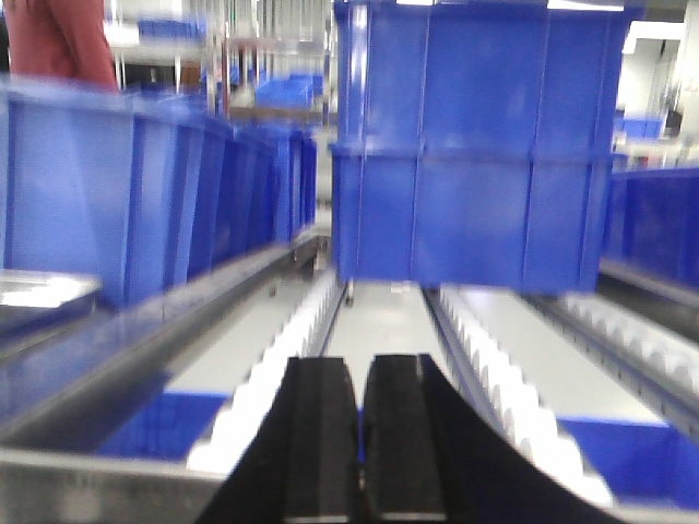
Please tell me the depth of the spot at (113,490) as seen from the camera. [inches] The depth is 8 inches.
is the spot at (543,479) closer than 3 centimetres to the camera no
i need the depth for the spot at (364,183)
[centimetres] Maybe 66 centimetres.
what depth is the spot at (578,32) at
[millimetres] The depth is 618 millimetres.
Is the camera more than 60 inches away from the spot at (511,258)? no
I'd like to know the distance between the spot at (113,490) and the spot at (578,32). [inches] Around 25 inches, point to point.
